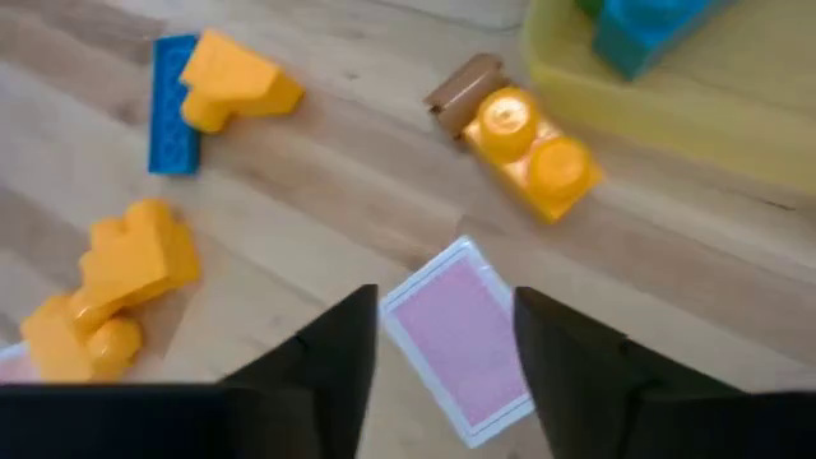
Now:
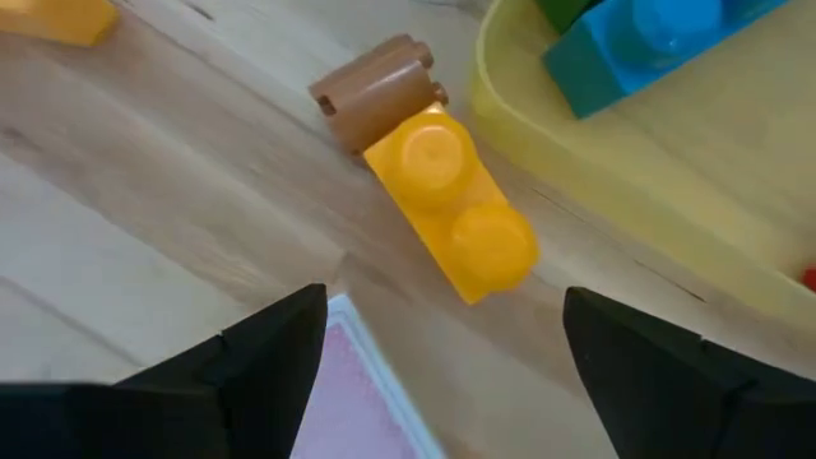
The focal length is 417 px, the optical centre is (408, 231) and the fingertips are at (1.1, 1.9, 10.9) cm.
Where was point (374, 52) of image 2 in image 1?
[462, 69]
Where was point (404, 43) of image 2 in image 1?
[480, 58]
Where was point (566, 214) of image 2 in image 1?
[641, 160]
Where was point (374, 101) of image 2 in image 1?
[467, 98]
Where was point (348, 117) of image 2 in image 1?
[451, 112]
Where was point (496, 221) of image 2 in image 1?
[559, 146]
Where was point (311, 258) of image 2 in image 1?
[438, 221]
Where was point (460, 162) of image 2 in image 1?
[527, 115]
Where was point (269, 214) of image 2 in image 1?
[407, 196]
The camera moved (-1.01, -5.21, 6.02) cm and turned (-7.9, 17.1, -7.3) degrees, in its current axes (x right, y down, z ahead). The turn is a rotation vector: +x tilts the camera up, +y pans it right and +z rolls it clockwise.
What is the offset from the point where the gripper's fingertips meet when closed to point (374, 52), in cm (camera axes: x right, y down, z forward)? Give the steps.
Match in image 1: (462, 69)
Lens distortion: small
Without the rotation = (462, 69) rotated by (7.9, -17.1, 7.3) degrees = (362, -1)
Disparity in y = -1 - 52 = -53 px
Pixels from centre = -1 - 231 = -232 px
Depth = (focal length × move down - pixels from centre × move ahead) / disparity = (417 × (-5.21) - (-232) × 6.02) / (-53) = (-2172.57 - (-1396.64)) / (-53) = -775.93 / (-53) = 14.6 cm
Right of the camera = (x - centre x) × depth / focal length = (374 - 408) × 14.6 / 417 = -1.2 cm
Down from the camera = (y - centre y) × depth / focal length = (52 - 231) × 14.6 / 417 = -6.3 cm
From the fingertips = (right, down, depth) - fingertips = (-1.2, -6.3, 14.6) - (1.1, 1.9, 10.9) = (-2.3, -8.2, 3.7) cm
Is that point where the fingertips would close? no
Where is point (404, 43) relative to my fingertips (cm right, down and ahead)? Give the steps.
Match in image 1: (480, 58)
Lens distortion: small
Without the rotation = (480, 58) rotated by (7.9, -17.1, 7.3) degrees = (382, -7)
Disparity in y = -7 - 43 = -50 px
Pixels from centre = -7 - 231 = -238 px
Depth = (focal length × move down - pixels from centre × move ahead) / disparity = (417 × (-5.21) - (-238) × 6.02) / (-50) = (-2172.57 - (-1432.76)) / (-50) = -739.81 / (-50) = 14.8 cm
Right of the camera = (x - centre x) × depth / focal length = (404 - 408) × 14.8 / 417 = -0.1 cm
Down from the camera = (y - centre y) × depth / focal length = (43 - 231) × 14.8 / 417 = -6.7 cm
From the fingertips = (right, down, depth) - fingertips = (-0.1, -6.7, 14.8) - (1.1, 1.9, 10.9) = (-1.2, -8.6, 3.9) cm
Is that point where the fingertips would close? no
